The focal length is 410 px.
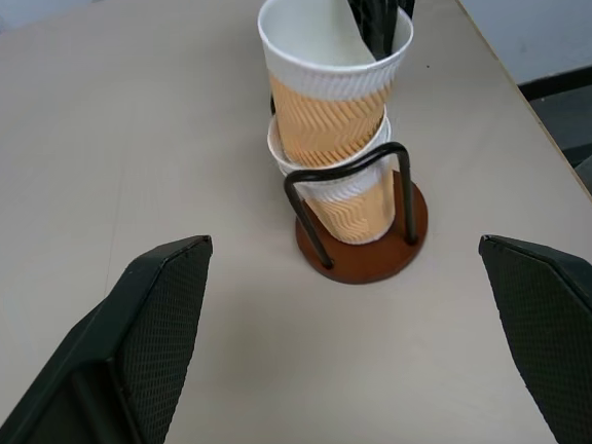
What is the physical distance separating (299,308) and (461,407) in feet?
0.390

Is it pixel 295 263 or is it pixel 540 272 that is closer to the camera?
pixel 540 272

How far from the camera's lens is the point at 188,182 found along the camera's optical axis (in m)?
0.378

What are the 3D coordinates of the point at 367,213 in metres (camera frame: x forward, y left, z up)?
(0.249, -0.044, 0.005)

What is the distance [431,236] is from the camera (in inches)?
11.60

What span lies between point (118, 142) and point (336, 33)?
0.306 meters

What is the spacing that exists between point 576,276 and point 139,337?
0.075m

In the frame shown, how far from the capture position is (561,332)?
70 mm

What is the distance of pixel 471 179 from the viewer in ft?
1.018

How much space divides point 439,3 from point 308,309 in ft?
1.136

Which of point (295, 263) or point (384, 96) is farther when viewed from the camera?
point (295, 263)

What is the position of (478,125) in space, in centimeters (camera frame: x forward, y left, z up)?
(33.3, -15.2, 8.0)

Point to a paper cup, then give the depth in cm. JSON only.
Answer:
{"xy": [347, 205], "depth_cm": 23.8}

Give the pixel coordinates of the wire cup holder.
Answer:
(369,263)

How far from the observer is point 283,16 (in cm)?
19.9

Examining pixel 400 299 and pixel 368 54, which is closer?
pixel 368 54

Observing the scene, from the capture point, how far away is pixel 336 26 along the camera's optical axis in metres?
0.206

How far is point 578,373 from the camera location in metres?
0.066

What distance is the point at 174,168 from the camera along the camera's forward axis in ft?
1.284
